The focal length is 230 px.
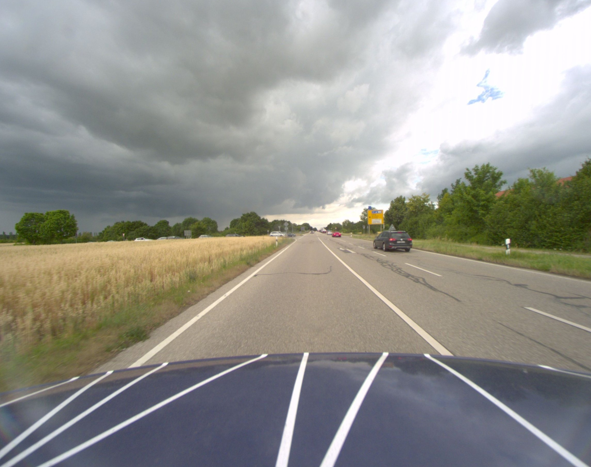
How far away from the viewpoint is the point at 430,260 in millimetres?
12190

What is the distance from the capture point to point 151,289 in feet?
21.6

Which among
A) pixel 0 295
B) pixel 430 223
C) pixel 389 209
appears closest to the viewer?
pixel 0 295

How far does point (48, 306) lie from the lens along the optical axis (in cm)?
410

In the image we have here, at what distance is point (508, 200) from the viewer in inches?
863

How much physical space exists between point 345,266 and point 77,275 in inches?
348

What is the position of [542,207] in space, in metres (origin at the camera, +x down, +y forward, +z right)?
(-1.78, 15.48, 17.22)

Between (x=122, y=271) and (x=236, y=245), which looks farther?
(x=236, y=245)

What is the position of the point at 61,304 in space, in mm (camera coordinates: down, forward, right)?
(1221, 4228, -3991)

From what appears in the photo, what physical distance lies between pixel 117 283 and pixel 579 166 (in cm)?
2826

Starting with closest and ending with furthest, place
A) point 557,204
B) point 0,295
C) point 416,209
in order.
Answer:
1. point 0,295
2. point 557,204
3. point 416,209

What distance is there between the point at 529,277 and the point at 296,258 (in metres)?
10.3

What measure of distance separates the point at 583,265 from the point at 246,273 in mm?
12272

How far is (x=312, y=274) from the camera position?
8.87 metres

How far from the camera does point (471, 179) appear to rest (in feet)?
80.9

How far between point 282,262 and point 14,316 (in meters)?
9.13

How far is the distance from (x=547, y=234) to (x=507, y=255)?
9250mm

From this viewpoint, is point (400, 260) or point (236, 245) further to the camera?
point (236, 245)

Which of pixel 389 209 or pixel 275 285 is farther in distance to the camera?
pixel 389 209

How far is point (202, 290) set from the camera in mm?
6401

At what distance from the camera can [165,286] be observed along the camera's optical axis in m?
6.50

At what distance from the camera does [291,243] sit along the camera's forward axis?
95.7 feet

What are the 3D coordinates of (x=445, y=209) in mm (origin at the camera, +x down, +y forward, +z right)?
(-3598, 34384, 22765)
